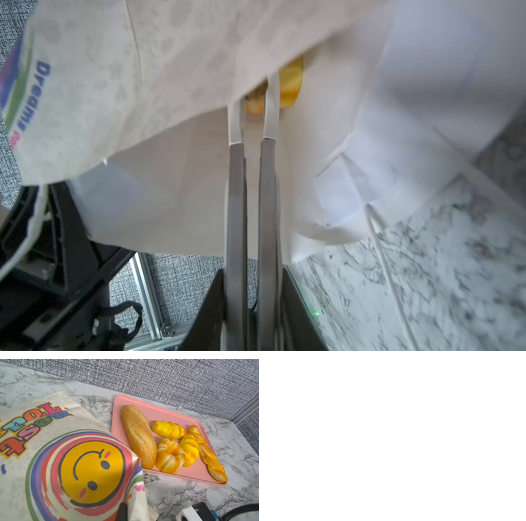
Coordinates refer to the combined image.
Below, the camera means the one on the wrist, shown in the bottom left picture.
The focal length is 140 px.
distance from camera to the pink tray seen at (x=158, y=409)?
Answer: about 561 millimetres
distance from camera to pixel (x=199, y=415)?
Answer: about 662 millimetres
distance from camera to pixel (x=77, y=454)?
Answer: about 131 millimetres
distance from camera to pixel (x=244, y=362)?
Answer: about 561 millimetres
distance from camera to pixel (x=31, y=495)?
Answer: about 116 millimetres
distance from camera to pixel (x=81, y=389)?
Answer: about 460 millimetres
